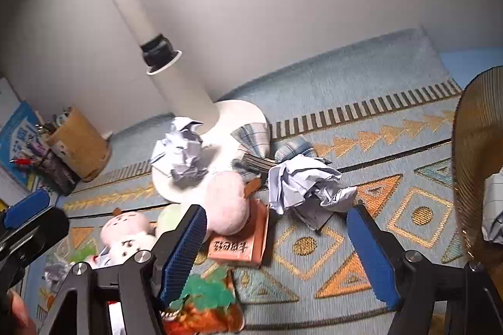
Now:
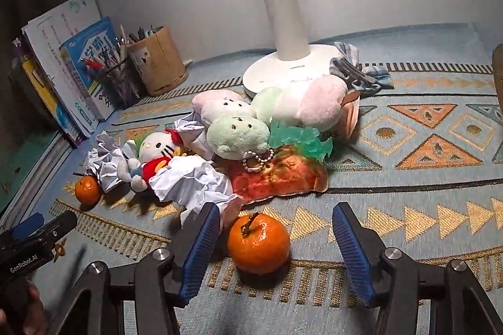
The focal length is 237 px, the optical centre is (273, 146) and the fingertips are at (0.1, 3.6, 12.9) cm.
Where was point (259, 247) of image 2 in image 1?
out of view
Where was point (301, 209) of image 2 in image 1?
out of view
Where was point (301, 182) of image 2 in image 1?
[216, 326]
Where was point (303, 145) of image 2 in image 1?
[206, 298]
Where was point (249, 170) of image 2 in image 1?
[167, 320]
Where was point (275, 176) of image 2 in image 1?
[191, 322]
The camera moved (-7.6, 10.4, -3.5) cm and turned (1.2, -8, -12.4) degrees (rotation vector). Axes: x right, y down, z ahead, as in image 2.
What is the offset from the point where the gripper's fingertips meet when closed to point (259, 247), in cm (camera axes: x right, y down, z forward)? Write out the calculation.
Match in image 1: out of view, so can't triangulate
Estimated depth ≈ 12.8 cm
Right of the camera ≈ -0.9 cm
Down from the camera ≈ 5.9 cm
Offset = (right, down, depth) − fingertips = (-0.9, 5.9, 12.8) − (0.1, 3.6, 12.9) = (-1.0, 2.3, -0.1) cm
Between the fingers? no
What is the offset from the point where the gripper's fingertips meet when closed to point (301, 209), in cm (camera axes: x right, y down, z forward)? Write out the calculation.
Match in image 1: out of view, so can't triangulate
Estimated depth ≈ 17.6 cm
Right of the camera ≈ 2.1 cm
Down from the camera ≈ 4.9 cm
Offset = (right, down, depth) − fingertips = (2.1, 4.9, 17.6) − (0.1, 3.6, 12.9) = (2.0, 1.3, 4.7) cm
Between the fingers? no
